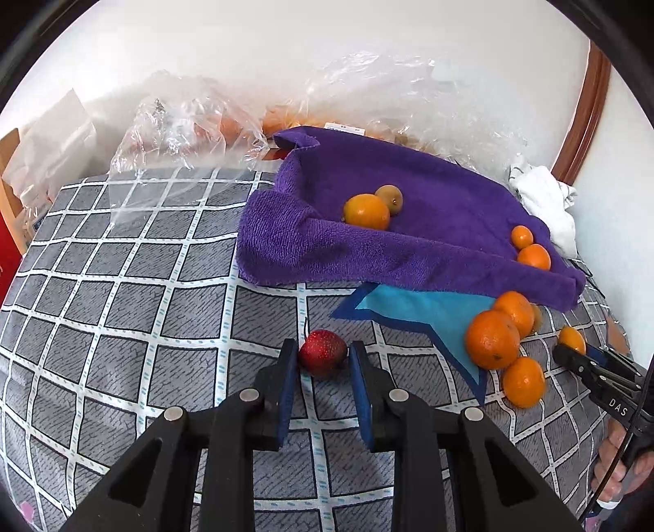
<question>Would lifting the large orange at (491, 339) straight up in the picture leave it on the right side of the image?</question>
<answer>yes</answer>
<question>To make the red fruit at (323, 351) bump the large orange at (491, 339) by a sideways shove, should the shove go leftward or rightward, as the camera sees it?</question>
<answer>rightward</answer>
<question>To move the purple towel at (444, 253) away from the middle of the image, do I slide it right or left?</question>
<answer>right</answer>
